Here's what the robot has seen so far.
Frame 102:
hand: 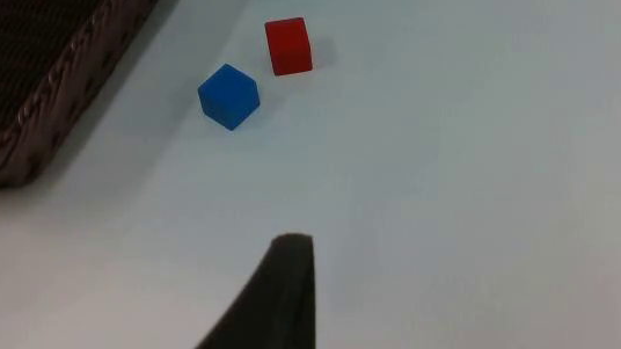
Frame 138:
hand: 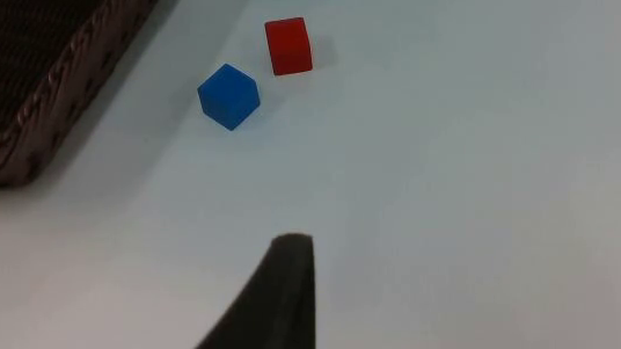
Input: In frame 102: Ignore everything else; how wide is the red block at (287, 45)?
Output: 29 millimetres
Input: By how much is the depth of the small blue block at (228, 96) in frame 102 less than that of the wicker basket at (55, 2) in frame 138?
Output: 99 millimetres
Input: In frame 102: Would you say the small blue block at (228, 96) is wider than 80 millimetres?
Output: no
